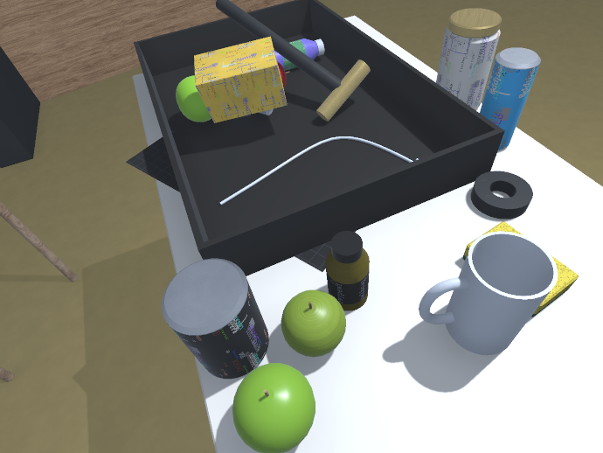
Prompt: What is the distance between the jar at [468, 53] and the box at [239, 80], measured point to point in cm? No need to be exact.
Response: 34 cm

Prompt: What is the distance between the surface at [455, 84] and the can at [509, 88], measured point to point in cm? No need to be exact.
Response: 12 cm

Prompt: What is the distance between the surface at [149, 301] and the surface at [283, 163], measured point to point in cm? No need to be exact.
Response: 103 cm

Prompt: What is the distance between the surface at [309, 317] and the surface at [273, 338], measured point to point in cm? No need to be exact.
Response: 7 cm

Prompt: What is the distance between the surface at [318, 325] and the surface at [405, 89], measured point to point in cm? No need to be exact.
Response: 45 cm

